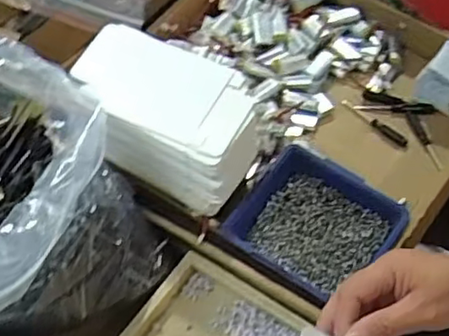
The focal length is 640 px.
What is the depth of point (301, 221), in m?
0.59
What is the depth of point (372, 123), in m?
0.71
